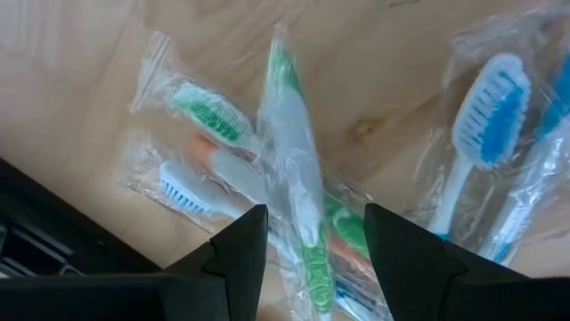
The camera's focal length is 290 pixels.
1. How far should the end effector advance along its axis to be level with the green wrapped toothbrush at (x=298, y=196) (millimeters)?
9
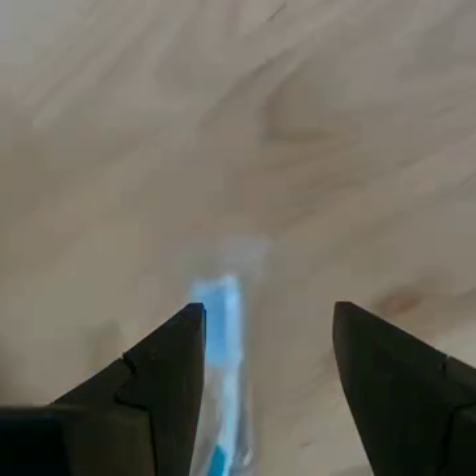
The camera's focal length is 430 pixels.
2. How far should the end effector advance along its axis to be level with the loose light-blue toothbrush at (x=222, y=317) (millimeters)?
37
